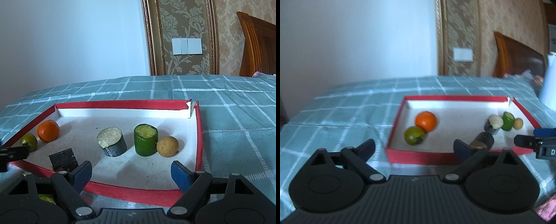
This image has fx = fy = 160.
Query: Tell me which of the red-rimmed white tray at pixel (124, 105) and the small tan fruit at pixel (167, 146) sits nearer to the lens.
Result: The small tan fruit is closer to the camera.
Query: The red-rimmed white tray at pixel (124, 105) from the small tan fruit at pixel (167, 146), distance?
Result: That's roughly 5.8 in.
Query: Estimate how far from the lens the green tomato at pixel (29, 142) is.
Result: Close to 9.3 in.
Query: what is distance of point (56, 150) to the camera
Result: Approximately 9.7 in.
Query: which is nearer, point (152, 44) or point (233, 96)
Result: It looks like point (233, 96) is nearer.
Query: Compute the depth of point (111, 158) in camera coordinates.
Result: It's roughly 8.8 in from the lens.
